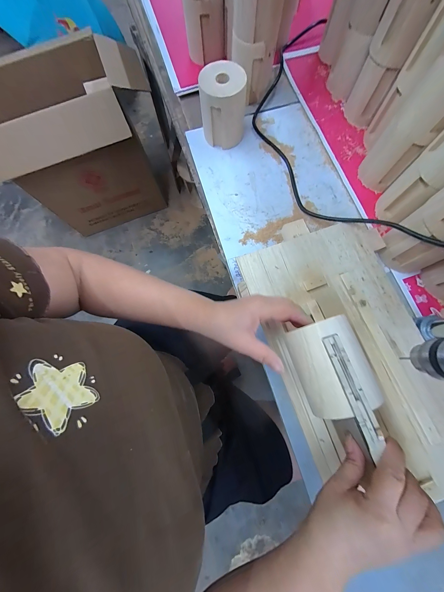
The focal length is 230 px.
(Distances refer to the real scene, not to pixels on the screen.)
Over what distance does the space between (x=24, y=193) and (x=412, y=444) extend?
191.5cm

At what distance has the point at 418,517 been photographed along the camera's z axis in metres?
0.196

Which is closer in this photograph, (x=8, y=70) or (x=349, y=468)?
(x=349, y=468)

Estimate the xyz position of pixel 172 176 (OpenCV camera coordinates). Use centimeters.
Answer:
(-26.0, -63.2, 120.5)

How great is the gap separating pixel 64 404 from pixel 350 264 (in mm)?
389

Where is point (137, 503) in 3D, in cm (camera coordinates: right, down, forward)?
(-5.8, 14.2, 15.7)

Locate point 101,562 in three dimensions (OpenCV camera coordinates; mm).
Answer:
(-67, 149, 128)

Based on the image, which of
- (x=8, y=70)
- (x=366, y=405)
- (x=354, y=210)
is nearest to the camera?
(x=366, y=405)

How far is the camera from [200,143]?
1.556 feet

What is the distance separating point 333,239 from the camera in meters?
0.374

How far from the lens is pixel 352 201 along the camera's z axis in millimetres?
430

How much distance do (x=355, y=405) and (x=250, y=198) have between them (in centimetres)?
36.6

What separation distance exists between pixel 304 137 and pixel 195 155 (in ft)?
0.744

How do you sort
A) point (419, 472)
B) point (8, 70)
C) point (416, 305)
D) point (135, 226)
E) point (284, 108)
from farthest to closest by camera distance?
point (135, 226) > point (8, 70) > point (284, 108) > point (416, 305) > point (419, 472)

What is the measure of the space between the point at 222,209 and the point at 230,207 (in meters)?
0.015

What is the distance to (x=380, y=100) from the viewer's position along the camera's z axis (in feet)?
1.374

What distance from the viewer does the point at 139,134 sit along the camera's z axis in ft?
4.411

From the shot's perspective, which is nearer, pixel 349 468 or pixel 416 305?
pixel 349 468

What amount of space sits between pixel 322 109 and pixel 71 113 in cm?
69.5

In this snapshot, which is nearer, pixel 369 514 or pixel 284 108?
pixel 369 514

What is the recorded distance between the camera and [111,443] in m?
0.159

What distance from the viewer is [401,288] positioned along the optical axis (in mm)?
381

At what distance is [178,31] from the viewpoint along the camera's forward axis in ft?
2.857
